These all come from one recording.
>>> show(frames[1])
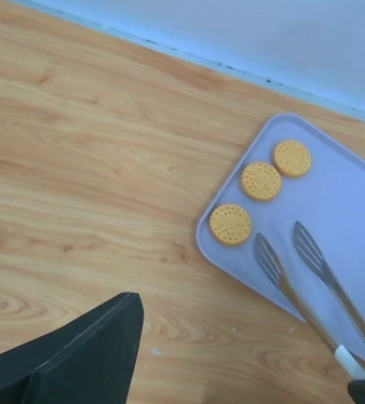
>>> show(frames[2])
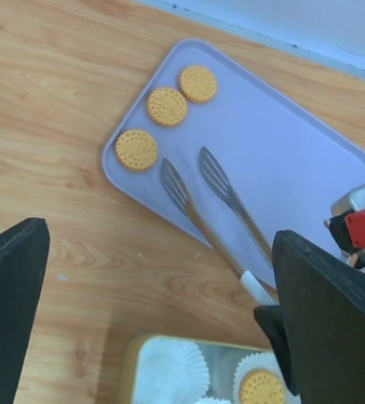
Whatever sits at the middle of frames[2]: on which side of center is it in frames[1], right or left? Right.
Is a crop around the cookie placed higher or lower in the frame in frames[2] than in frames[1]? Higher.
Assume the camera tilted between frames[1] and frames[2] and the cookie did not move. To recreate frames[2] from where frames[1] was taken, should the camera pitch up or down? Down.
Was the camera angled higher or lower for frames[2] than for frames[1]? Lower.
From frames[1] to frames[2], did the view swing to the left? No.
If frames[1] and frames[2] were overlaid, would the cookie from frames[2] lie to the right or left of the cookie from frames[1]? Left.
